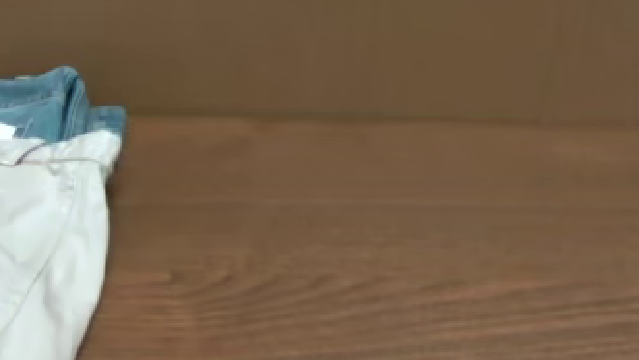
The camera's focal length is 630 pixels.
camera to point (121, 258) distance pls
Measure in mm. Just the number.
419
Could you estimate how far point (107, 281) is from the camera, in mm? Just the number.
395
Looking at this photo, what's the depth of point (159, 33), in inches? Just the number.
23.5
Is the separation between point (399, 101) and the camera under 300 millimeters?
No
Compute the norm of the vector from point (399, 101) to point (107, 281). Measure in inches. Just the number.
13.5
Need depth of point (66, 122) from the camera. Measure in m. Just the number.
0.523
